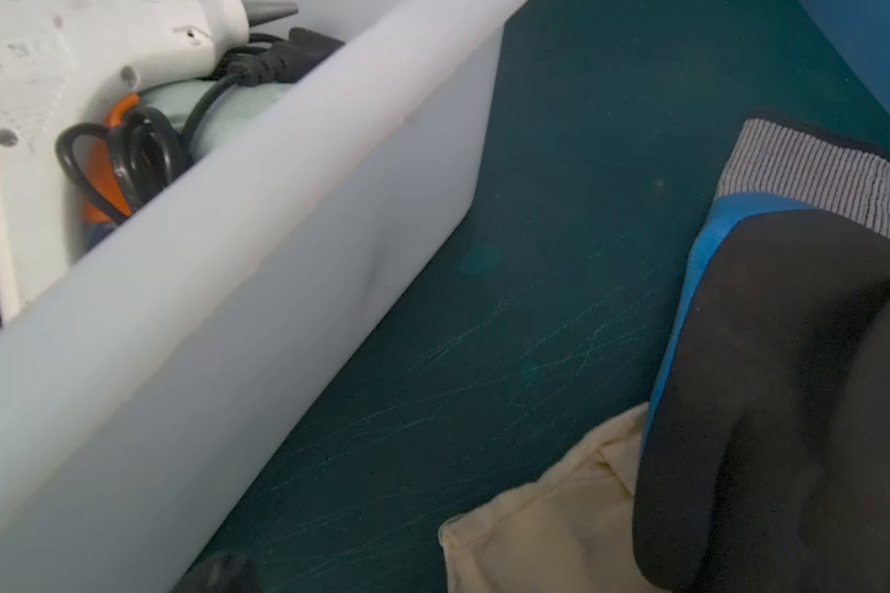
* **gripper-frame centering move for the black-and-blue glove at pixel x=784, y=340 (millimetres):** 100 right, 21 down
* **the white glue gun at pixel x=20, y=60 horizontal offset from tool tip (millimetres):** 140 left
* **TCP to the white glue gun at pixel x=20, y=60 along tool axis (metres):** 0.101
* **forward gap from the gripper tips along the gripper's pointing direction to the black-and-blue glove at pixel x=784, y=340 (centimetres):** 11.0
